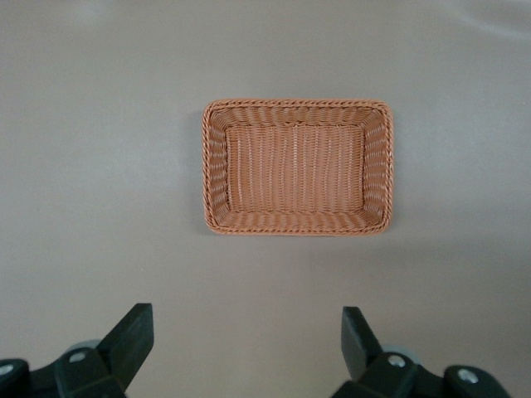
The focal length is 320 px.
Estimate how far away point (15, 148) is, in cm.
65.3
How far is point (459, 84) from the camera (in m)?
0.634
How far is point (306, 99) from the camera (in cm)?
58.4
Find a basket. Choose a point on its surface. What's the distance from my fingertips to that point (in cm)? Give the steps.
Where the fingertips would meet: at (247, 324), depth ≈ 16.4 cm
Basket: at (294, 166), depth ≈ 64.4 cm
Ahead = object depth − fingertip depth = 64.4 − 16.4 = 48.0 cm
Right of the fingertips ≈ 6.2 cm
Down from the fingertips ≈ -13.5 cm
Total distance = √(ahead² + right² + down²) = √(48.0² + 6.2² + (-13.5)²) = 50.2 cm
